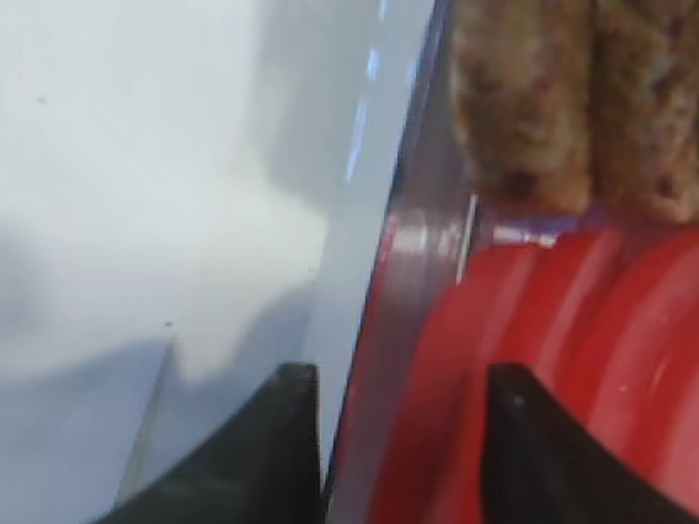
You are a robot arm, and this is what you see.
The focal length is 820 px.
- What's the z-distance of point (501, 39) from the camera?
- It's roughly 10.1 centimeters from the lens.
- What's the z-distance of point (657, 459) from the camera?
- It's roughly 14.7 centimeters from the lens.
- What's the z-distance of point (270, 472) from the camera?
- It's roughly 8.7 centimeters from the lens.
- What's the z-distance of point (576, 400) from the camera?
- It's roughly 13.8 centimeters from the lens.
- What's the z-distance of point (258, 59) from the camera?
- It's roughly 17.2 centimeters from the lens.
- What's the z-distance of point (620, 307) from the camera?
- It's roughly 14.2 centimeters from the lens.
